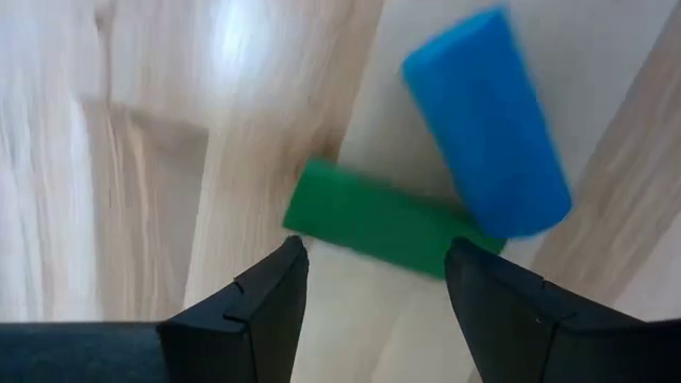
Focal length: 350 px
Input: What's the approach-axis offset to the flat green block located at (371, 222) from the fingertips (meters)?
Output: 0.012 meters forward.
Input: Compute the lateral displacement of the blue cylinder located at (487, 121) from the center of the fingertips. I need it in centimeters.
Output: 2.9 centimeters to the right, more or less.
